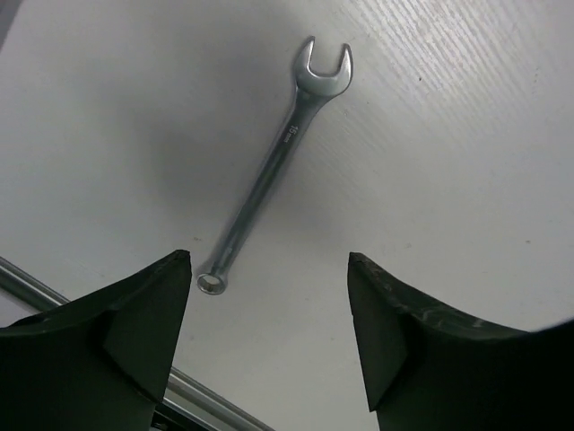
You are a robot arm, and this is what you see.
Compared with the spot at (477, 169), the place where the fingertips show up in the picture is lower.
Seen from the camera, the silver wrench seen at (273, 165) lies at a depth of 213mm.
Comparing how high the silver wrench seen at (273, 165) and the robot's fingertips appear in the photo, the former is higher.
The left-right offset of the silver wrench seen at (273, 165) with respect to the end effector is 1mm to the right.
